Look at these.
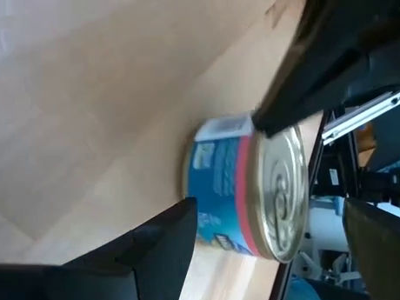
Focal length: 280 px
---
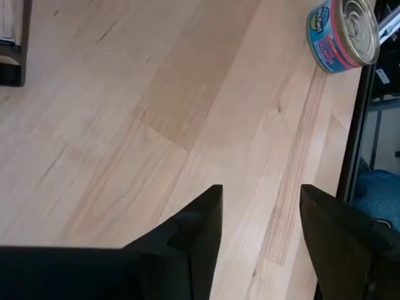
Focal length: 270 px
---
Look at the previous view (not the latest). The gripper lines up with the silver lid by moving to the right.
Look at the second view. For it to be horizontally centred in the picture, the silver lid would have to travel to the left.
